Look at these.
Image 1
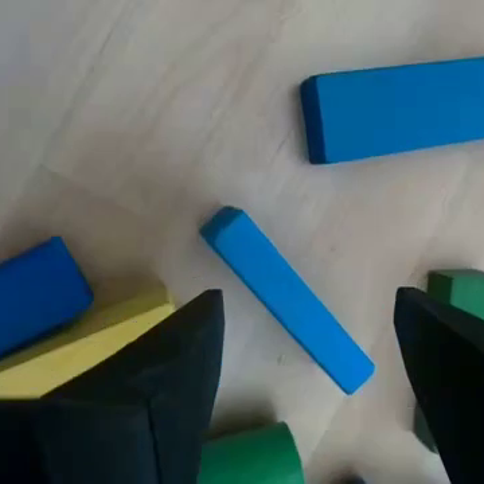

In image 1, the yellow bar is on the left.
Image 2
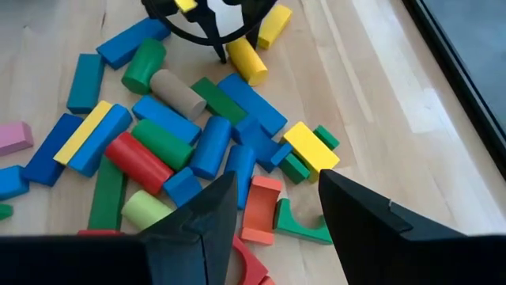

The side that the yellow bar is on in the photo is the left.
